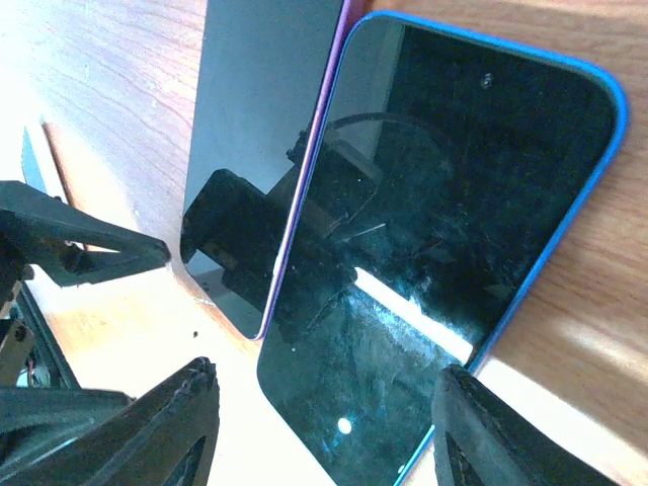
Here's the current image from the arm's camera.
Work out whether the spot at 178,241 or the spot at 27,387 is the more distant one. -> the spot at 178,241
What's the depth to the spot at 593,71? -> approx. 7.1 cm
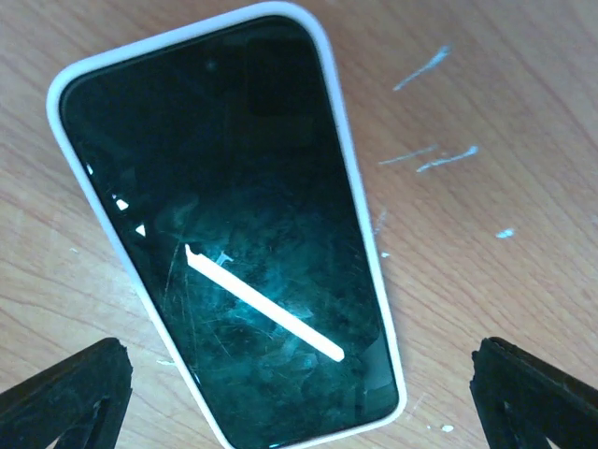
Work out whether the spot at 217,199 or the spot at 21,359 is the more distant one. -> the spot at 21,359
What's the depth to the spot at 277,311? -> approx. 12.1 cm
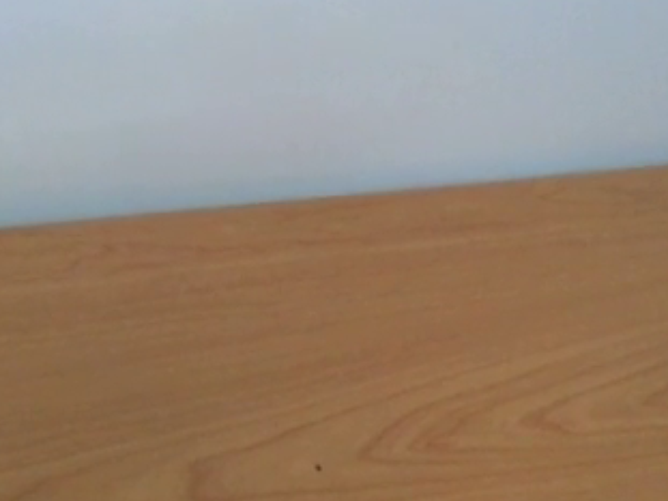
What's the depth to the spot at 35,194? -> approx. 50.8 cm
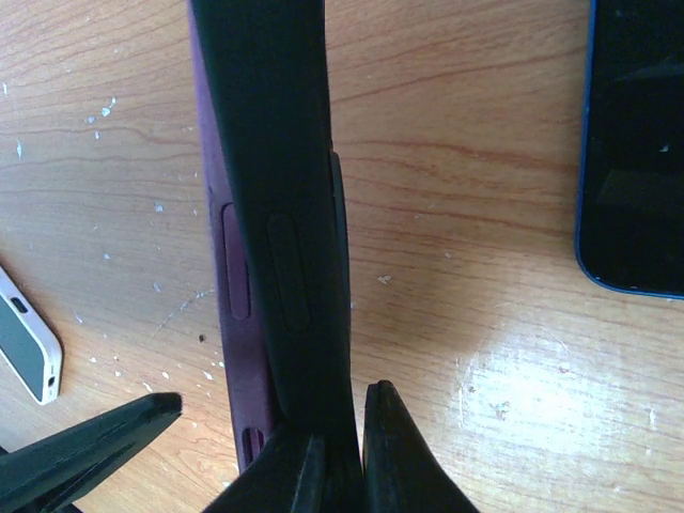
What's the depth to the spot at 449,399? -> approx. 14.7 cm
